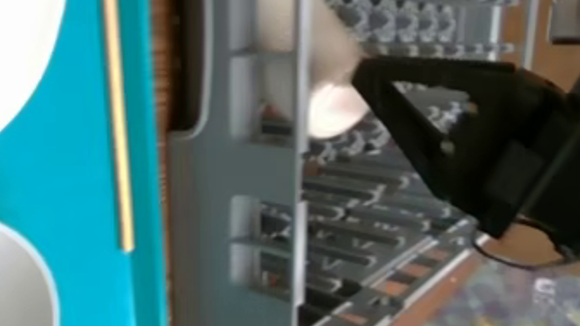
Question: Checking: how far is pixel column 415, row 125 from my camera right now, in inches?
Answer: Estimated at 11.2in.

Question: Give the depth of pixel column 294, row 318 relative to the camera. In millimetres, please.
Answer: 346mm, roughly.

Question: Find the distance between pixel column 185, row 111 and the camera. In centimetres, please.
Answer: The depth is 37.4cm.

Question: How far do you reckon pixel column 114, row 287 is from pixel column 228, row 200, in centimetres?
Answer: Estimated: 9.0cm.

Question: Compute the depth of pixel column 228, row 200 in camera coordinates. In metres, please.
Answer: Pixel column 228, row 200 sits about 0.356m away.

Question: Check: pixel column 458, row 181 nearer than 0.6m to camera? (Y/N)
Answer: Y

